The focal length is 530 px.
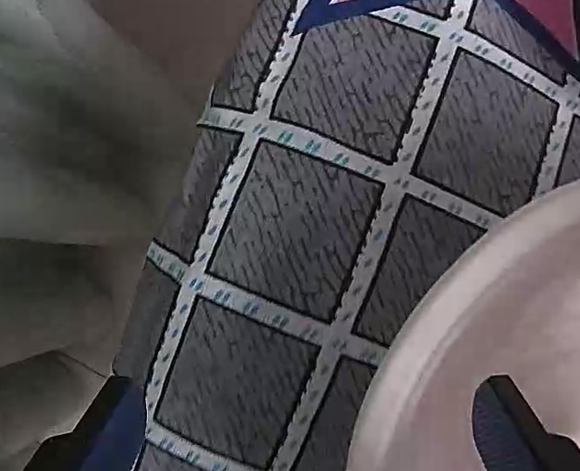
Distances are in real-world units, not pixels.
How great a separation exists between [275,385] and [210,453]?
0.090 feet

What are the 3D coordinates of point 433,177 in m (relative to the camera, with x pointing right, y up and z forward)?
(0.038, 0.015, 0.137)

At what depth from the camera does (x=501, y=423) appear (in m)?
0.091

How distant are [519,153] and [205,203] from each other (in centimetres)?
8.7

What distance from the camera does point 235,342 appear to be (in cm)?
13.9

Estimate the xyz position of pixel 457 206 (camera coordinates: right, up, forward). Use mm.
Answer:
(44, 8, 137)

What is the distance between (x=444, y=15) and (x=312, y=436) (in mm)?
122

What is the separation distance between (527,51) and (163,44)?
0.742 meters

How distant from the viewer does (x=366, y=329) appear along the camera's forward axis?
13.7 cm

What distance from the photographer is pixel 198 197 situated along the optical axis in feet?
0.467

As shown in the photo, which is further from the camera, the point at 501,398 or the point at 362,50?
the point at 362,50

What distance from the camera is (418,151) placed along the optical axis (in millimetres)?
138

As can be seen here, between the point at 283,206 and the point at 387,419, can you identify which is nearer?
the point at 387,419

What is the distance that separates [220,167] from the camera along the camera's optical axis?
14.2 centimetres

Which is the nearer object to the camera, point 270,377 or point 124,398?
point 124,398

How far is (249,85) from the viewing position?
142 mm

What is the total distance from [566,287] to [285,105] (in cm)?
8.8

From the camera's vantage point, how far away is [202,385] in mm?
140

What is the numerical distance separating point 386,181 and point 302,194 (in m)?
0.022

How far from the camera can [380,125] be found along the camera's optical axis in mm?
138

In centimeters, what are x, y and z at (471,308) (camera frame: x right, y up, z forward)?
(3.5, -1.4, 9.9)
